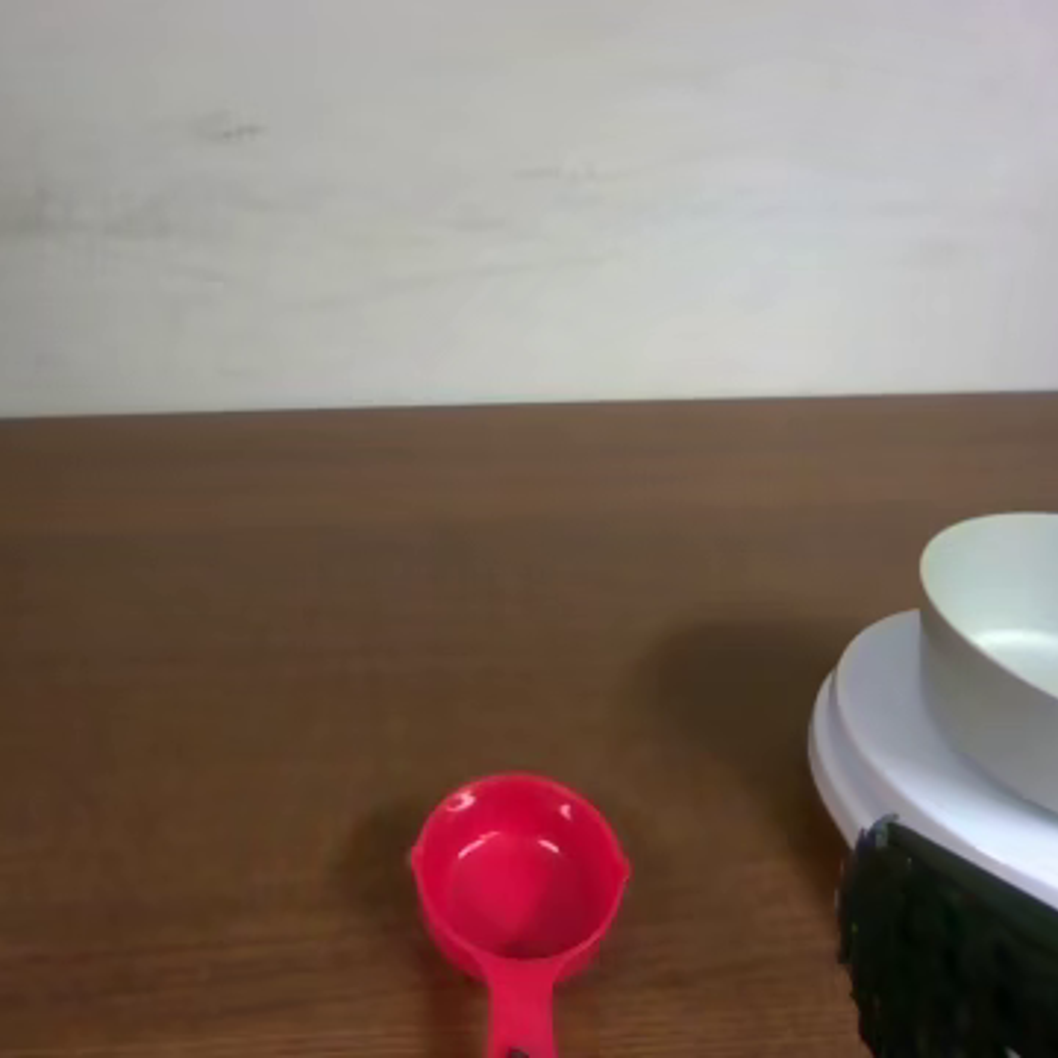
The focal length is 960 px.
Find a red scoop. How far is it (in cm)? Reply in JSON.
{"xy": [518, 865], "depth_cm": 29.4}
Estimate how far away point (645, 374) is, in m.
0.630
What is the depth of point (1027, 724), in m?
0.260
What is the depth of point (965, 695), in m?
0.276
